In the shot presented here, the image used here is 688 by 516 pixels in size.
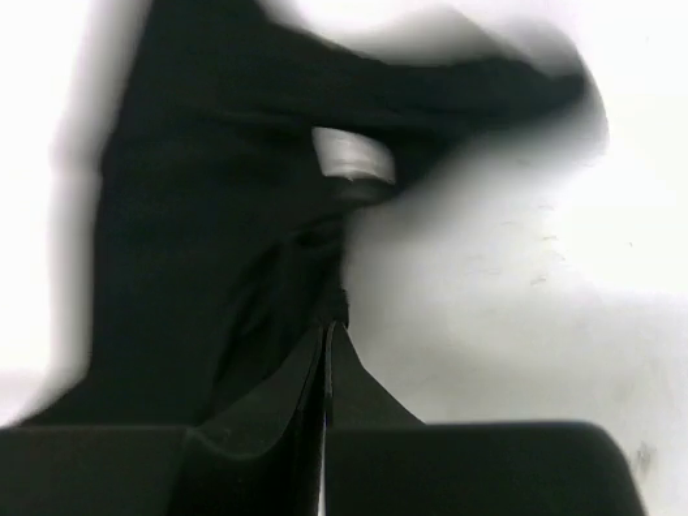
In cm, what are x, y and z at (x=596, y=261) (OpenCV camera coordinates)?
(9.6, 0.1, 19.4)

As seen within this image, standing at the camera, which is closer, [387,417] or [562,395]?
[387,417]

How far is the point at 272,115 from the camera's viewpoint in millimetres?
268

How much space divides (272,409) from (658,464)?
0.550 ft

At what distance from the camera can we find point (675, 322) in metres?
0.181

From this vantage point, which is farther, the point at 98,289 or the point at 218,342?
the point at 98,289

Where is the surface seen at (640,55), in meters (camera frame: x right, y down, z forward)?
(0.108, -0.074, 0.186)

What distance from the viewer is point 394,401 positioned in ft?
0.292

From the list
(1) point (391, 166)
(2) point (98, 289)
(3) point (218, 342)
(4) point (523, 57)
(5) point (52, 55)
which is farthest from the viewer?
(5) point (52, 55)

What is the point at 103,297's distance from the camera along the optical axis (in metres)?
0.337

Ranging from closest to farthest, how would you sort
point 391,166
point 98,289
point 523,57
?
point 523,57 < point 391,166 < point 98,289

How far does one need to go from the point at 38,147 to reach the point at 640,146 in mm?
405

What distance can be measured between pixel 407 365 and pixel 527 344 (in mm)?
55

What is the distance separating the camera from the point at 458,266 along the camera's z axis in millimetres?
222

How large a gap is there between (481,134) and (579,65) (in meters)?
0.044

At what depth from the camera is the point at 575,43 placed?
0.198m

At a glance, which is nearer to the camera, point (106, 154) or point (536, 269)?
point (536, 269)

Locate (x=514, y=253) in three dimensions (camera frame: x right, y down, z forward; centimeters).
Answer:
(7.0, -0.2, 21.0)

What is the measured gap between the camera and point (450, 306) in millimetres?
224

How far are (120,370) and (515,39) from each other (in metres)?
0.289

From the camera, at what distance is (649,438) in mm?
185

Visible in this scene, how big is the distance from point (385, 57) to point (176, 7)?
6.04 inches

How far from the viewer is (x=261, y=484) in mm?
46
